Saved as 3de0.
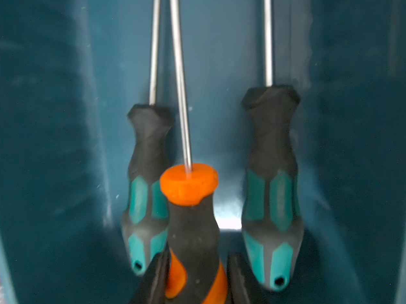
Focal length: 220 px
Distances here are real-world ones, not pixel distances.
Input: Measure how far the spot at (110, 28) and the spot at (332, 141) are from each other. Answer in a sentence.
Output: They're about 0.140 meters apart.
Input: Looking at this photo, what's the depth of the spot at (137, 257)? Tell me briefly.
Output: 0.125 meters from the camera.
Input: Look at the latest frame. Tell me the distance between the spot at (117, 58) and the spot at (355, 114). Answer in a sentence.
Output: It comes to 0.130 meters.
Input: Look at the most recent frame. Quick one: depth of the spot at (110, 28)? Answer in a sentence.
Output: The camera is 0.128 meters from the spot at (110, 28).
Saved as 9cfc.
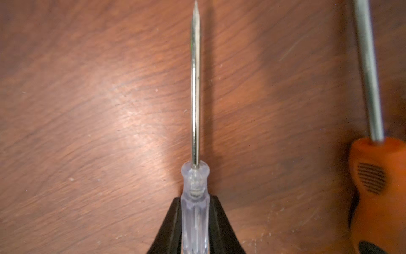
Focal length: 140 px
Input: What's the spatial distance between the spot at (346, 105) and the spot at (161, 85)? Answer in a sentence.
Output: I get 0.102 meters.
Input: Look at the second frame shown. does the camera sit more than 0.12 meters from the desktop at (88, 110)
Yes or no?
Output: No
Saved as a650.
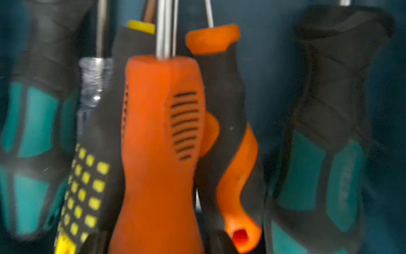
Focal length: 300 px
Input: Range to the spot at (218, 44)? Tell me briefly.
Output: Estimated at 0.102 meters.
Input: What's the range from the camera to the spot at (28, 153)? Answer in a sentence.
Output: It's roughly 0.104 meters from the lens.
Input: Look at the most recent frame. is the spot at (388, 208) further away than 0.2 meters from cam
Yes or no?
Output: No
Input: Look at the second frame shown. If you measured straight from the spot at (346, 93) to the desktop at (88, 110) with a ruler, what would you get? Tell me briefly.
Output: Somewhere around 0.145 meters.
